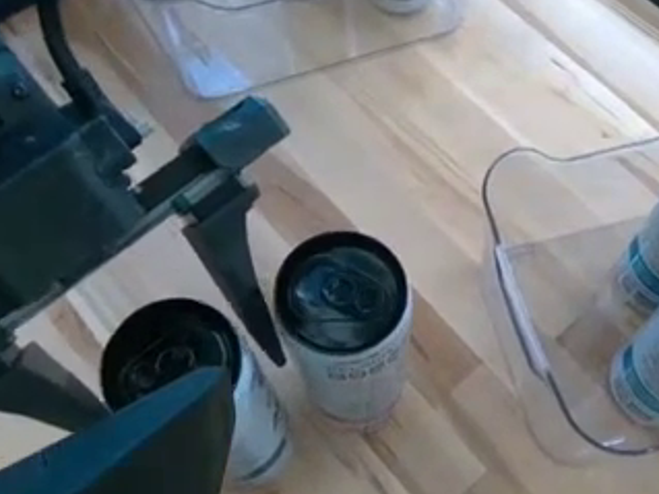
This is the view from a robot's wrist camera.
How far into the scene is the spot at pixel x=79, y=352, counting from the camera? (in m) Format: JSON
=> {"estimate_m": 0.435}
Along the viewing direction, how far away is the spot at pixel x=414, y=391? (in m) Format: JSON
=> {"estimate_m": 0.405}
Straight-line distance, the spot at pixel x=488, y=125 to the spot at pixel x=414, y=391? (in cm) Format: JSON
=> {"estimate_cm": 20.8}
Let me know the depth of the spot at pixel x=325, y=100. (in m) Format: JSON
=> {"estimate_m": 0.509}
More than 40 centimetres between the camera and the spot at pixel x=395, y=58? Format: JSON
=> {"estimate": true}
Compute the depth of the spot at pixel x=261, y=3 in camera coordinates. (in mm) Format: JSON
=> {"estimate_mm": 557}
